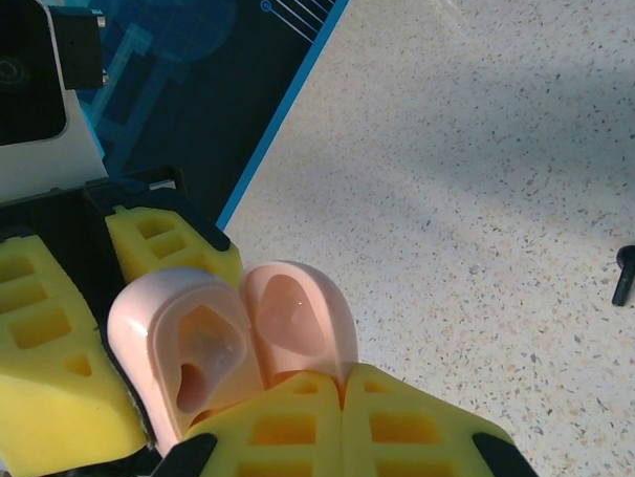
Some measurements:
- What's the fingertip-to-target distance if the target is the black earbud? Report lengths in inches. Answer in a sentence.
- The straight-line distance between the gripper tips and the black earbud is 7.5 inches.
